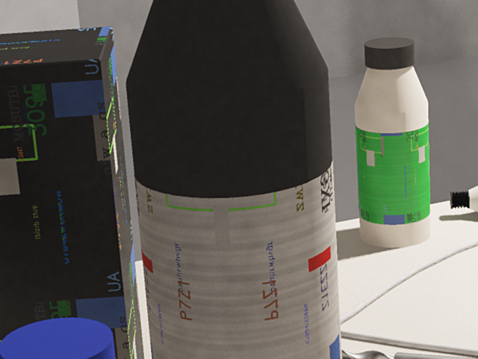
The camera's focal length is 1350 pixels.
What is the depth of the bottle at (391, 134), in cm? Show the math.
Physical span ~ 12.8 cm
Endpoints: (389, 37), (395, 246)
Span in the image = sqrt((395 - 389)**2 + (246 - 37)**2) = 209 px
Distance = focal length * physical span / span in the image = 1350 * 12.8 / 209 = 82.7 cm
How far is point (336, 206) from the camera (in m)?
2.98
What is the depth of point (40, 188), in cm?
59.2
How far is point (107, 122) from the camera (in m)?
0.59
